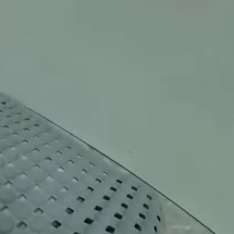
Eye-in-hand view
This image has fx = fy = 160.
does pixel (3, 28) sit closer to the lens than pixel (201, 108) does No
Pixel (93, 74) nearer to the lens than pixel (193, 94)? No
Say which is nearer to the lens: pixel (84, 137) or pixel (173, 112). Pixel (173, 112)
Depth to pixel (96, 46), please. 29.2 cm
